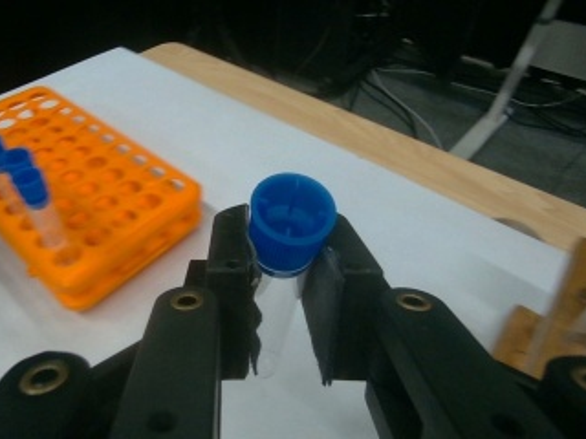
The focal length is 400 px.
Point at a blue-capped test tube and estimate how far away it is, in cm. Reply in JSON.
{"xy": [26, 178], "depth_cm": 20.9}
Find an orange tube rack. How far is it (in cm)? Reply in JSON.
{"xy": [125, 198], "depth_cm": 29.2}
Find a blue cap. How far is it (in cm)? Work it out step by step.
Position in the image: (293, 205)
Opposite edges: (293, 174), (293, 275)
Size in the image = 275 - 174 = 101 px
Actual size ≈ 2.3 cm
Distance = focal length * actual size / size in the image = 400 * 2.3 / 101 = 9.1 cm
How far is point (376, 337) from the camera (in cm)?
7.5
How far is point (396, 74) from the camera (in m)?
1.833
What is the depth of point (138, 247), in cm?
27.3
